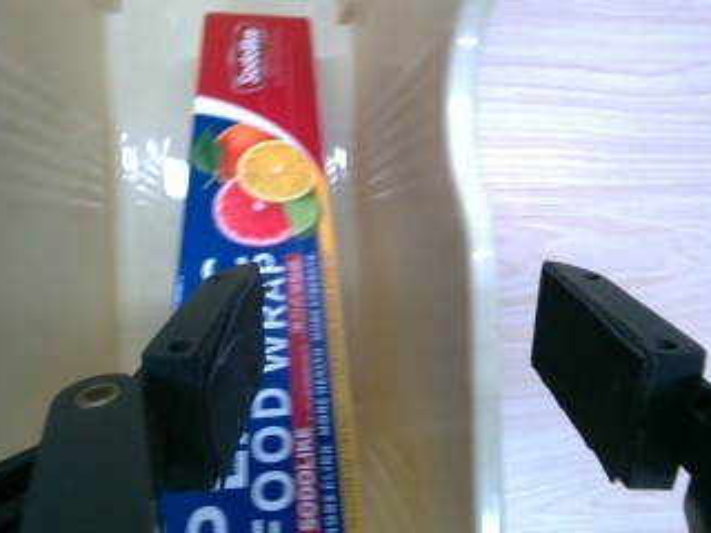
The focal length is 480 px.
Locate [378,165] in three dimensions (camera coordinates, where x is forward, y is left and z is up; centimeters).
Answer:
(24.4, -1.2, 5.1)

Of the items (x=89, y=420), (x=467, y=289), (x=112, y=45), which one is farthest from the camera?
(x=112, y=45)

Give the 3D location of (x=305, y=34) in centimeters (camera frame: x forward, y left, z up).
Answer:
(22.0, 2.3, 10.6)

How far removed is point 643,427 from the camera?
0.235ft

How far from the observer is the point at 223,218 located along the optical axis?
0.182 meters

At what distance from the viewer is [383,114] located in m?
0.232

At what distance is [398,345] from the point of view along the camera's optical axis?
0.744ft

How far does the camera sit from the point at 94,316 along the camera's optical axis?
0.768 feet

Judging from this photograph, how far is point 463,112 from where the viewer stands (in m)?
0.160

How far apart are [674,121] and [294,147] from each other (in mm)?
294

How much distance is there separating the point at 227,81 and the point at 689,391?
19.5 centimetres

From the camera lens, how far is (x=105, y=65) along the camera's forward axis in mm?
258

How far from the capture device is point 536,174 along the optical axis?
1.055 ft

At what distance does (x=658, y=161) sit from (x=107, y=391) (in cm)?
38.0

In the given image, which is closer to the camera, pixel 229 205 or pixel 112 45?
pixel 229 205

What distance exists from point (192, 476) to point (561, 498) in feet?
1.110

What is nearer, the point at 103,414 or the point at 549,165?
the point at 103,414

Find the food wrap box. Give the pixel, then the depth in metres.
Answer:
(261, 234), 0.180 metres
